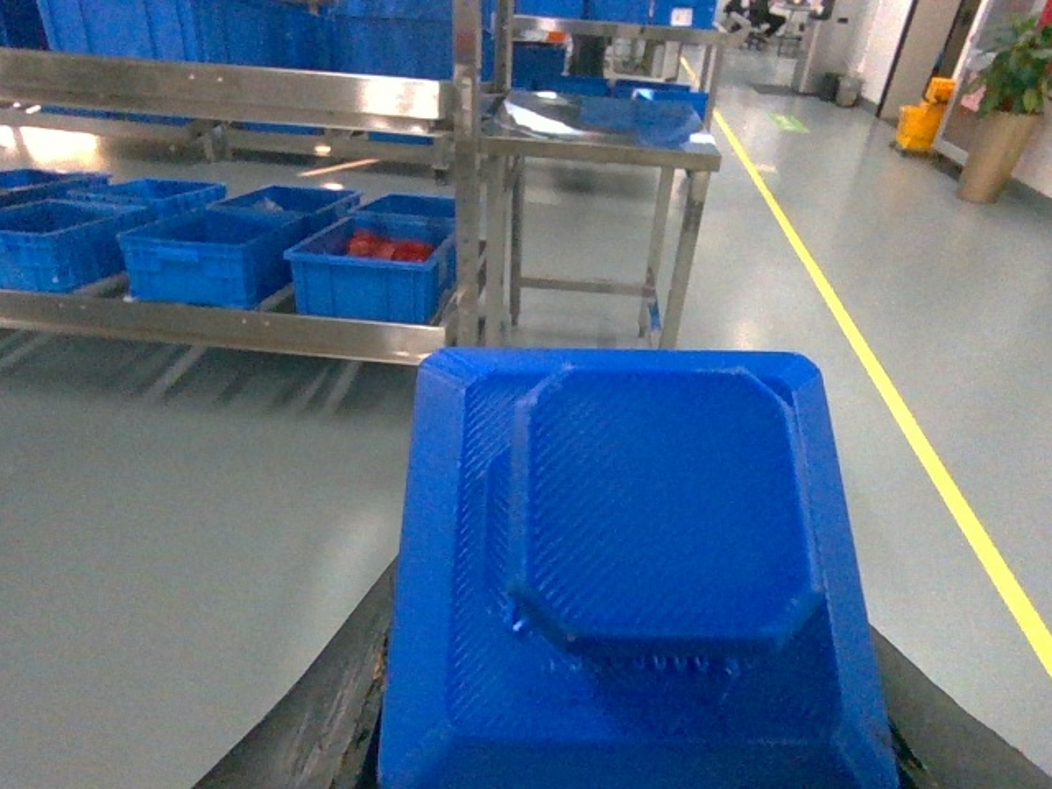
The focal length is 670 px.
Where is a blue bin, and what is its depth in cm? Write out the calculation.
Location: (630, 609)
Endpoints: (400, 568), (857, 568)
Span in the image = 857 - 400 = 457 px
True span ≈ 4.5 cm
Distance from the camera = focal length * true span / span in the image = 670 * 4.5 / 457 = 6.6 cm
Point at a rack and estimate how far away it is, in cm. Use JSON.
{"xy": [217, 94], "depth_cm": 133.5}
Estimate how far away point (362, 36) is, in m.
1.696
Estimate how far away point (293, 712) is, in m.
0.066
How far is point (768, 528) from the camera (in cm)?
6.3
